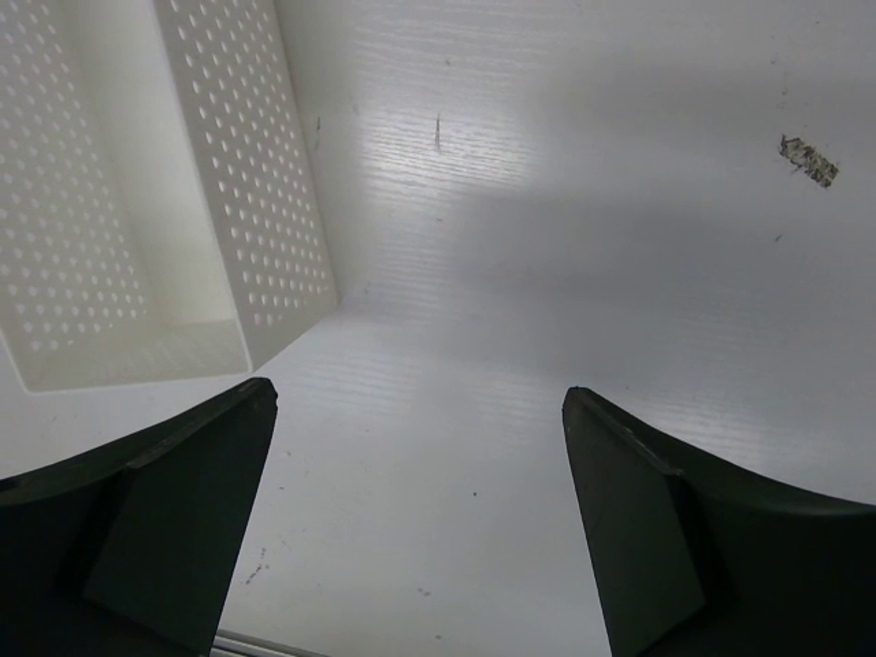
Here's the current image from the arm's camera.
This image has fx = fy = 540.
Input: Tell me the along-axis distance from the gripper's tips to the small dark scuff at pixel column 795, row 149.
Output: 0.140m
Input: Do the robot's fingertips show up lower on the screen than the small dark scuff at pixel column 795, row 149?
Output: yes
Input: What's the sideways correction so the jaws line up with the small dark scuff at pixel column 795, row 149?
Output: 0.170m right
